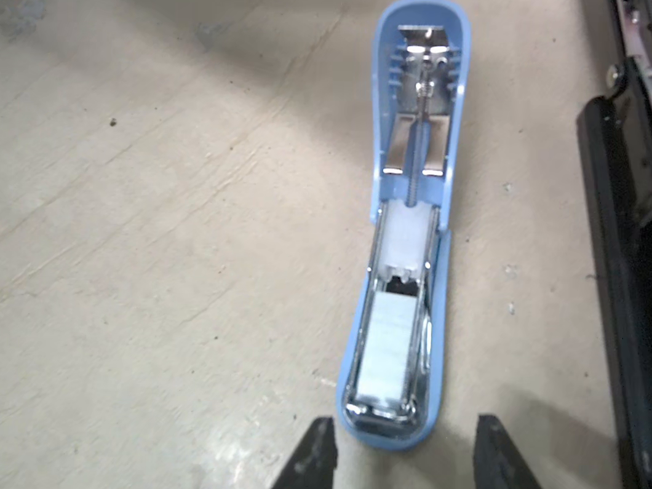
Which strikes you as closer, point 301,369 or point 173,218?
point 301,369

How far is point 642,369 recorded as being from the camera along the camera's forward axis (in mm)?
91

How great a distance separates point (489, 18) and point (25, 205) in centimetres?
19.4

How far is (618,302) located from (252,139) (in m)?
0.13

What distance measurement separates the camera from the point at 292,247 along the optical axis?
5.66 inches

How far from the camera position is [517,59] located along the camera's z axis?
5.45 inches

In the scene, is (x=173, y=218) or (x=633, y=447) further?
(x=173, y=218)

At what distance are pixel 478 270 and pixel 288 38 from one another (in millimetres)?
121

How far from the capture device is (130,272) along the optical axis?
0.16 meters

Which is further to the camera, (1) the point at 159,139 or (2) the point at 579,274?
(1) the point at 159,139

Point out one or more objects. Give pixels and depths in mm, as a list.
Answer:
- small light-blue plastic stapler (406,227): 116 mm

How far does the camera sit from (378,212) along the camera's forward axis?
12.0 cm

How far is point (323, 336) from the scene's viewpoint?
131 millimetres

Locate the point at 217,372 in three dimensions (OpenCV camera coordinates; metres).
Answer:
(-0.031, 0.036, 0.138)

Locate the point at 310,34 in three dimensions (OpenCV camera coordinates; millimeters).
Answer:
(-6, -83, 173)

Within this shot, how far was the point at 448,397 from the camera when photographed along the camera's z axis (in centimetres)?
11.4

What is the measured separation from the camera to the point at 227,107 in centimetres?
17.3

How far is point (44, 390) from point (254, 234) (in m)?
0.08
